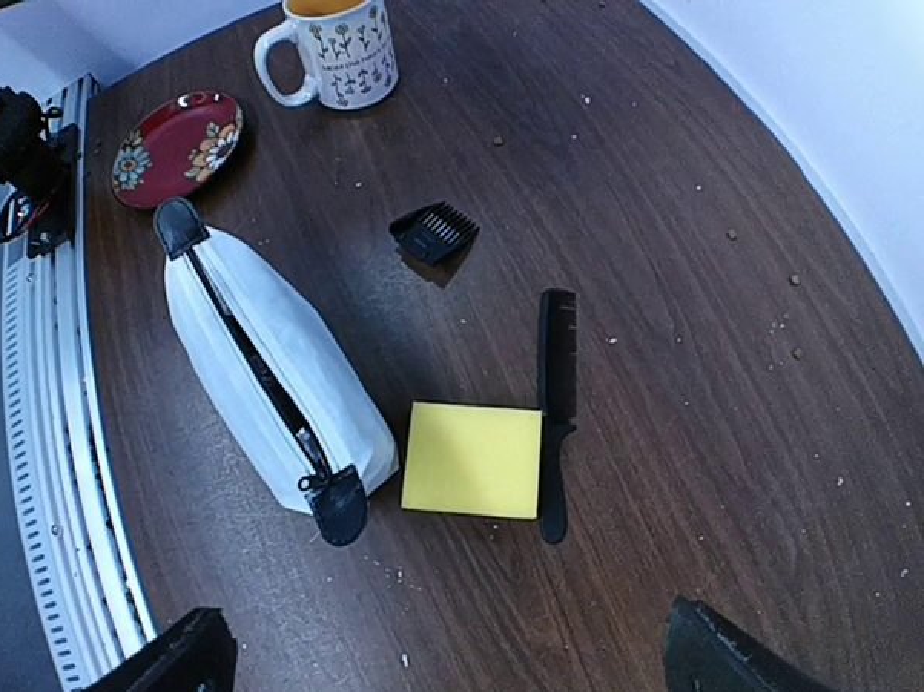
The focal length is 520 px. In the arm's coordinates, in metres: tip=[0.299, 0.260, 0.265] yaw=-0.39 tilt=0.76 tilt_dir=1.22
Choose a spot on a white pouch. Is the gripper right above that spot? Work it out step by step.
White pouch: pixel (277, 376)
Where the gripper would land: (466, 575)
Error right in the picture ≈ -0.101 m
Error up in the picture ≈ 0.112 m
Picture right, in the arm's axes = (cos(yaw), sin(yaw)) = (cos(-0.39), sin(-0.39)) = (0.925, -0.380)
Picture up, in the arm's axes = (-sin(yaw), cos(yaw)) = (0.380, 0.925)
Move = error right × picture right + error up × picture up = -0.101 × (0.925, -0.380) + 0.112 × (0.380, 0.925) = (-0.051, 0.142) m
New position = tip + move = (0.299, 0.260) + (-0.051, 0.142) = (0.248, 0.402) m
Length of the move = √((-0.051)² + 0.142²) = 0.151 m
Lined up (within 0.02 m)? 0.151 ≥ 0.02, so no
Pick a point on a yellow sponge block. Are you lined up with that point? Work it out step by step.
Yellow sponge block: pixel (471, 459)
Where the gripper would land: (466, 575)
Error right in the picture ≈ 0.006 m
Error up in the picture ≈ 0.074 m
Picture right, in the arm's axes = (cos(yaw), sin(yaw)) = (cos(-0.39), sin(-0.39)) = (0.925, -0.380)
Picture up, in the arm's axes = (-sin(yaw), cos(yaw)) = (0.380, 0.925)
Move = error right × picture right + error up × picture up = 0.006 × (0.925, -0.380) + 0.074 × (0.380, 0.925) = (0.034, 0.066) m
New position = tip + move = (0.299, 0.260) + (0.034, 0.066) = (0.333, 0.326) m
Length of the move = √(0.034² + 0.066²) = 0.074 m
Lined up (within 0.02 m)? 0.074 ≥ 0.02, so no
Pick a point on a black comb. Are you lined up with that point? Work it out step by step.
Black comb: pixel (430, 233)
Where the gripper would land: (466, 575)
Error right in the picture ≈ -0.019 m
Error up in the picture ≈ 0.255 m
Picture right, in the arm's axes = (cos(yaw), sin(yaw)) = (cos(-0.39), sin(-0.39)) = (0.925, -0.380)
Picture up, in the arm's axes = (-sin(yaw), cos(yaw)) = (0.380, 0.925)
Move = error right × picture right + error up × picture up = -0.019 × (0.925, -0.380) + 0.255 × (0.380, 0.925) = (0.079, 0.243) m
New position = tip + move = (0.299, 0.260) + (0.079, 0.243) = (0.378, 0.503) m
Length of the move = √(0.079² + 0.243²) = 0.256 m
Lined up (within 0.02 m)? 0.256 ≥ 0.02, so no
